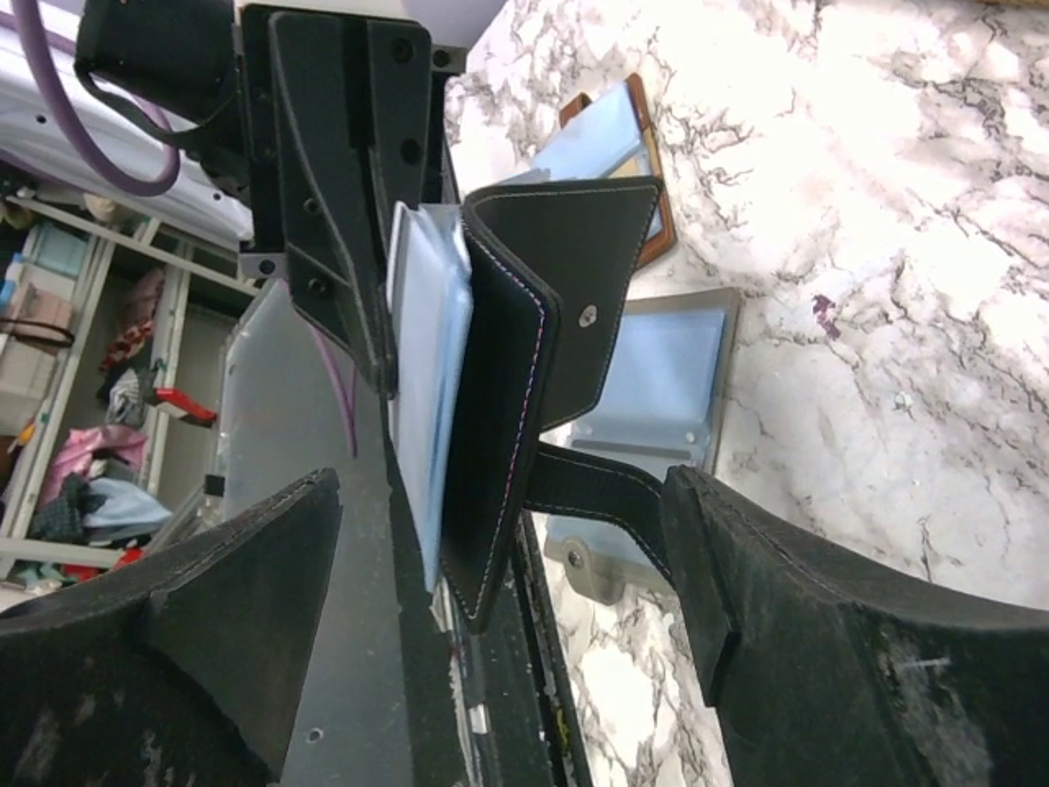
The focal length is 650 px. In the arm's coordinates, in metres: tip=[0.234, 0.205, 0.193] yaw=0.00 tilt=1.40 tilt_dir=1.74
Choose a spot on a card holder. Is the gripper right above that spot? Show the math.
Card holder: pixel (554, 246)
Going straight down, the gripper lands at: (520, 487)
Gap right in the image ≈ -0.001 m
Gap up in the image ≈ 0.082 m
Image right, in the arm's axes = (cos(yaw), sin(yaw)) = (cos(0.00), sin(0.00)) = (1.000, 0.000)
Image up, in the arm's axes = (-sin(yaw), cos(yaw)) = (0.000, 1.000)
Move = gap right · image right + gap up · image up = -0.001 · (1.000, 0.000) + 0.082 · (0.000, 1.000) = (-0.001, 0.082) m
New position = tip + move = (0.234, 0.205) + (-0.001, 0.082) = (0.233, 0.287) m
Length of the move = √((-0.001)² + 0.082²) = 0.082 m
Lined up (within 0.02 m)? 0.082 ≥ 0.02, so no
